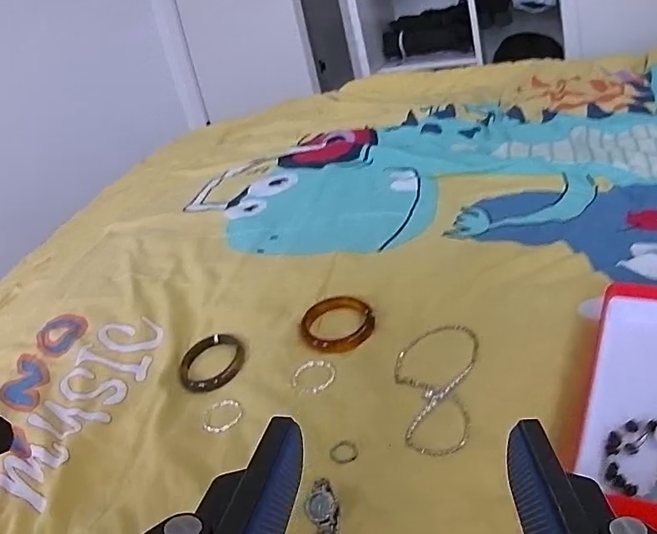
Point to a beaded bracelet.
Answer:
[644,456]

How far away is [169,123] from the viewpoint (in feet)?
8.145

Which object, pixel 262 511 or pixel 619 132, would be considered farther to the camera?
pixel 619 132

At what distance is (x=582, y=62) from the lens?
1111 mm

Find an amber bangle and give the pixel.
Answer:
[338, 324]

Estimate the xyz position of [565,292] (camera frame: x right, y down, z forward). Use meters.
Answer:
(0.225, 0.023, 0.452)

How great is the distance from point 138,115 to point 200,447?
2210 mm

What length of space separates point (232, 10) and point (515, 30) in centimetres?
120.8

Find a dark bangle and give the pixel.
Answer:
(213, 361)

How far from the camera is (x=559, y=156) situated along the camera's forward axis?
698 millimetres

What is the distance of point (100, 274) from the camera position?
0.768m

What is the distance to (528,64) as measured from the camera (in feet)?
3.871

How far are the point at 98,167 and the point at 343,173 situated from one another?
163.2 cm

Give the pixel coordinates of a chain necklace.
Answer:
(436, 389)

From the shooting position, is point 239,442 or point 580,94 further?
point 580,94

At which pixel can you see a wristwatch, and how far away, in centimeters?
(324,510), 34.1 centimeters

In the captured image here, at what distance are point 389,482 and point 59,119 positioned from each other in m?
2.049

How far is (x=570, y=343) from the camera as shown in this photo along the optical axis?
15.72 inches

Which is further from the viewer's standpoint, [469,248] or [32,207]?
[32,207]

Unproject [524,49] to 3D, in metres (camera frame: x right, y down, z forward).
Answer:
(0.751, -0.886, 1.822)

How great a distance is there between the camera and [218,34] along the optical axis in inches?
85.83

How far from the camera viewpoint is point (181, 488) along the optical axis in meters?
0.386
